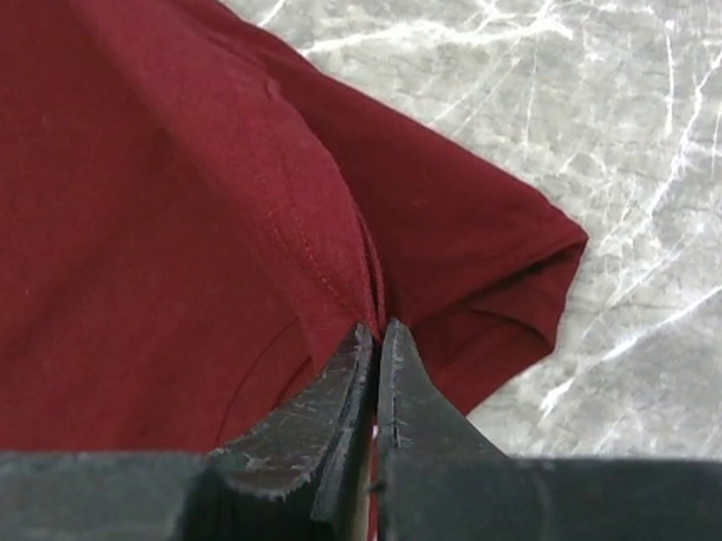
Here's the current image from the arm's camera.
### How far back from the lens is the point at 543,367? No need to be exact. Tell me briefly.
The point at 543,367 sits 309mm from the camera.

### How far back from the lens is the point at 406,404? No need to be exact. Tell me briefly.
The point at 406,404 sits 96mm from the camera.

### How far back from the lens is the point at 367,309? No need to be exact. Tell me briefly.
The point at 367,309 sits 157mm from the camera.

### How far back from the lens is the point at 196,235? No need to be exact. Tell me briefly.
The point at 196,235 sits 326mm from the camera.

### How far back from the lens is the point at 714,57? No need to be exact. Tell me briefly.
The point at 714,57 sits 339mm from the camera.

